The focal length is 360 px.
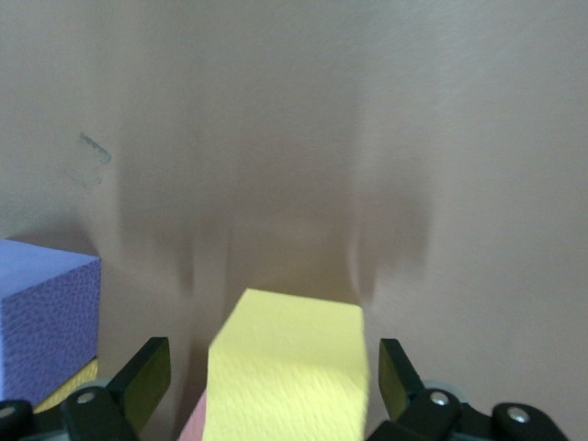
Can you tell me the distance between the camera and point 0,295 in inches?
5.50

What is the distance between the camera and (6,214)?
0.195 metres

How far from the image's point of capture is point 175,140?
7.03 inches

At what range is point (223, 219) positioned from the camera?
0.183m

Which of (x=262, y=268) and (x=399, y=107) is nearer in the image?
(x=399, y=107)

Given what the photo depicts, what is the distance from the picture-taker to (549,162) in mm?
163

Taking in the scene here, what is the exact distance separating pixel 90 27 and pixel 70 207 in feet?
0.301

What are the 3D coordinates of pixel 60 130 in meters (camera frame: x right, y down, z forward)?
(-0.123, -0.049, 0.184)

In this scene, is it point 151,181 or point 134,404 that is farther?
point 151,181

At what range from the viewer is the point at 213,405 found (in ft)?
0.414

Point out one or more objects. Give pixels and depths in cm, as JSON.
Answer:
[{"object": "purple block", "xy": [46, 322], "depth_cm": 16.2}]

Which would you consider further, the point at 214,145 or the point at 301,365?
the point at 214,145

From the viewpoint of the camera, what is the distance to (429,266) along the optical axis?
0.177 meters

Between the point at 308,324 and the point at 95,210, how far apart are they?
12.9cm

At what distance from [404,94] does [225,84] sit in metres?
0.085

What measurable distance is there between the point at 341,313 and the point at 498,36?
144mm

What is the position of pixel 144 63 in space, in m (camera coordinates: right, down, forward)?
(-0.075, -0.079, 0.174)

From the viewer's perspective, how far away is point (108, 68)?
176mm
